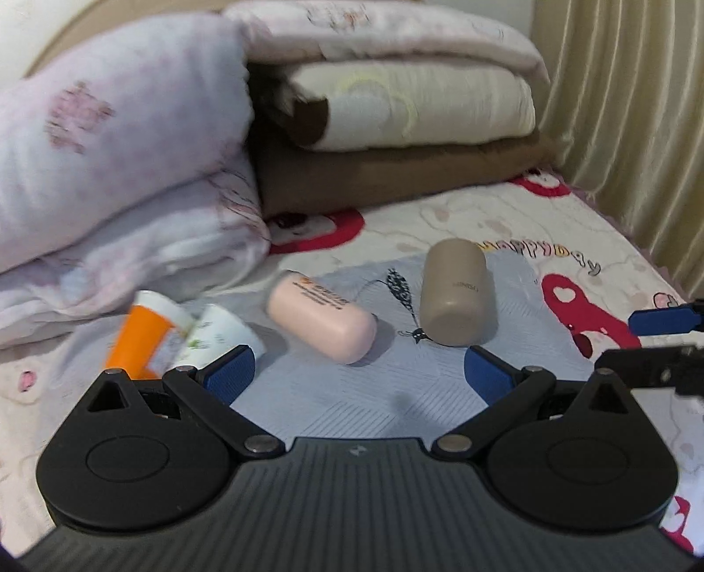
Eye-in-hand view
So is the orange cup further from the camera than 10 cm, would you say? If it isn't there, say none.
Yes.

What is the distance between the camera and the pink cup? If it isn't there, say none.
That's 29.7 cm.

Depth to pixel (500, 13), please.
Close to 78.5 cm.

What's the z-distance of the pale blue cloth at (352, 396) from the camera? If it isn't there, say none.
The depth is 29.4 cm.

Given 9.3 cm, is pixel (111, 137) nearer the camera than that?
No.

